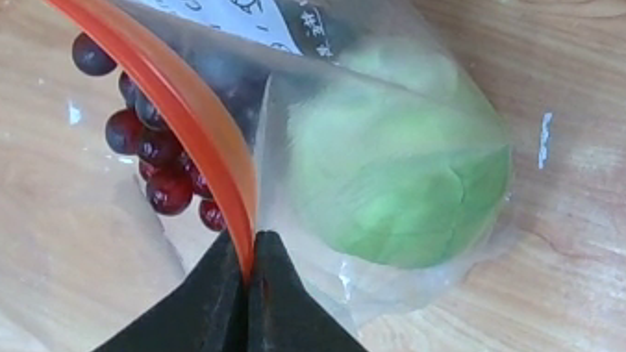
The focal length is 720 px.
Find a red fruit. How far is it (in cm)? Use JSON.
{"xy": [169, 191], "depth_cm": 30.5}
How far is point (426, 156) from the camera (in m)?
0.27
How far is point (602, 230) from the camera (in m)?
0.33
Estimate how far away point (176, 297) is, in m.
0.10
